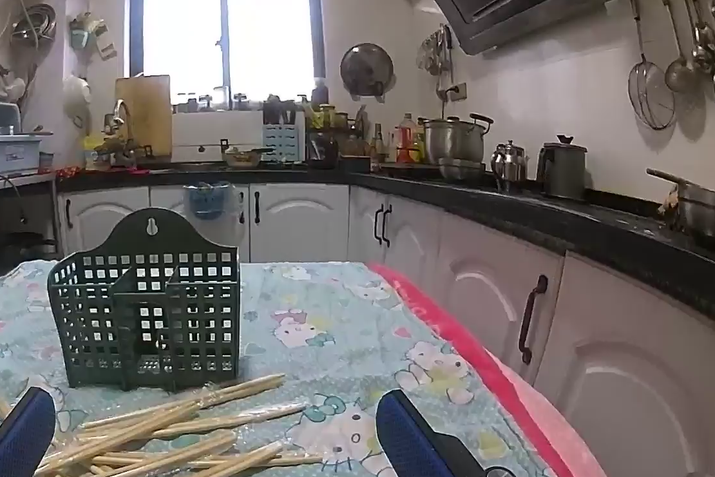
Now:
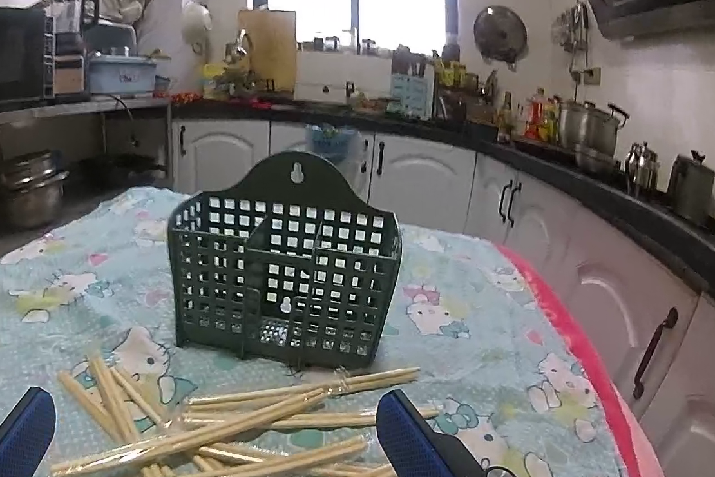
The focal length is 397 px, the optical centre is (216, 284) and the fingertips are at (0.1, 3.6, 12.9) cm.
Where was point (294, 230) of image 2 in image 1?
[156, 275]
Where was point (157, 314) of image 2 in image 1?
[51, 365]
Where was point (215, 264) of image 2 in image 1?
[92, 313]
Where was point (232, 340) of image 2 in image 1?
[114, 376]
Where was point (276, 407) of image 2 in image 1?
[153, 419]
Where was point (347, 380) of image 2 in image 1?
[217, 392]
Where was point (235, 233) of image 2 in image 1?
[107, 285]
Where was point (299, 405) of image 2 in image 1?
[175, 415]
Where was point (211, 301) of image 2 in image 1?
[92, 344]
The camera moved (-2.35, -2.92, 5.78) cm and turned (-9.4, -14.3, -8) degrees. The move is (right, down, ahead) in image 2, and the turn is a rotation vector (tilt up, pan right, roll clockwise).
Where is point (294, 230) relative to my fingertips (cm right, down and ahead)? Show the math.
Match in image 1: (156, 275)
Lens distortion: too large to triangulate
Depth ≈ 34.4 cm
Right of the camera ≈ 7.0 cm
Down from the camera ≈ -4.8 cm
Offset = (right, down, depth) - fingertips = (7.0, -4.8, 34.4) - (0.1, 3.6, 12.9) = (6.9, -8.4, 21.5) cm
If I closed now, would that point be between the fingertips? no
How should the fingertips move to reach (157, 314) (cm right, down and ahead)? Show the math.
Match in image 1: (51, 365)
Lens distortion: too large to triangulate
Depth ≈ 38.5 cm
Right of the camera = (x - centre x) × depth / focal length = (157 - 216) × 38.5 / 397 = -5.7 cm
Down from the camera = (y - centre y) × depth / focal length = (314 - 284) × 38.5 / 397 = 2.9 cm
Offset = (right, down, depth) - fingertips = (-5.7, 2.9, 38.5) - (0.1, 3.6, 12.9) = (-5.8, -0.7, 25.6) cm
If I closed now, would that point be between the fingertips? no
